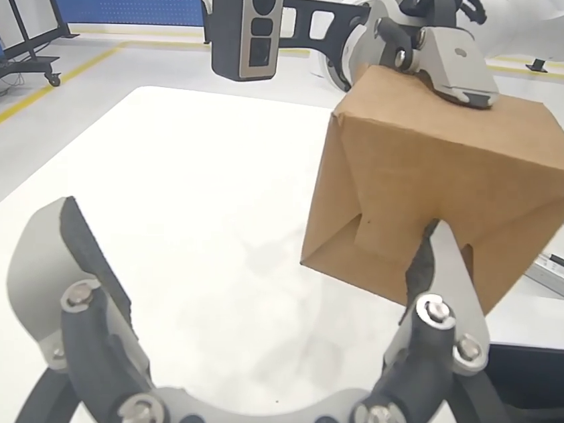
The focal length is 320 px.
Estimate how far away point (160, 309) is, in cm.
32.8
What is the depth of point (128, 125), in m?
0.601
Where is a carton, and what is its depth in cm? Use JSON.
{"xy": [444, 162], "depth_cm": 10.5}
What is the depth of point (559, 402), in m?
0.545
